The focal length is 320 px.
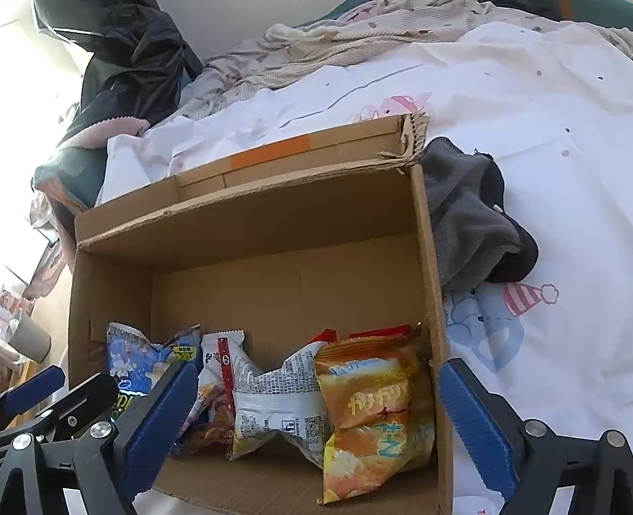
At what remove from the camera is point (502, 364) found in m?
0.206

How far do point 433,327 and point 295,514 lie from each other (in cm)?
12.2

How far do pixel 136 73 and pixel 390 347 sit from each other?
87.7cm

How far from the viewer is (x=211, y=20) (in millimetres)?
1186

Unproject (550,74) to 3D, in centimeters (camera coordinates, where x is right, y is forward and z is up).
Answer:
(41.9, 39.2, 33.7)

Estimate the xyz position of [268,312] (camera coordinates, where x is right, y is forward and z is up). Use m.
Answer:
(-0.040, 0.261, -0.045)

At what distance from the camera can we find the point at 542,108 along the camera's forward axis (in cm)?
35.7

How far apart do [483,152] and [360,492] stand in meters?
0.367

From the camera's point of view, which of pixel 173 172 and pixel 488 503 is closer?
pixel 488 503

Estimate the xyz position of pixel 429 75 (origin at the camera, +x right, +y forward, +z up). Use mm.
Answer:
(214, 516, 349)

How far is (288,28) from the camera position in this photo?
94.5 cm

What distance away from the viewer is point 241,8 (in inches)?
46.09

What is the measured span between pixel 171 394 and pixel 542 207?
334 mm

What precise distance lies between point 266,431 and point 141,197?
28.3cm

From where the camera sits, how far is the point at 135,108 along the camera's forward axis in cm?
63.6

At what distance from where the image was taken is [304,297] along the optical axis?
25.5 centimetres

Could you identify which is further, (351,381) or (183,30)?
(183,30)

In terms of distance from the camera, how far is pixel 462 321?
244 millimetres

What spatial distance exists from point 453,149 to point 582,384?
237mm

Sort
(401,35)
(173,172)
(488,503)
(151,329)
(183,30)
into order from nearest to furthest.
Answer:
(488,503) < (151,329) < (173,172) < (401,35) < (183,30)

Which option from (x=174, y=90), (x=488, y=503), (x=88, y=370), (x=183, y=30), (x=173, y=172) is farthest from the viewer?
(x=183, y=30)

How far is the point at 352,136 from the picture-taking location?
319mm
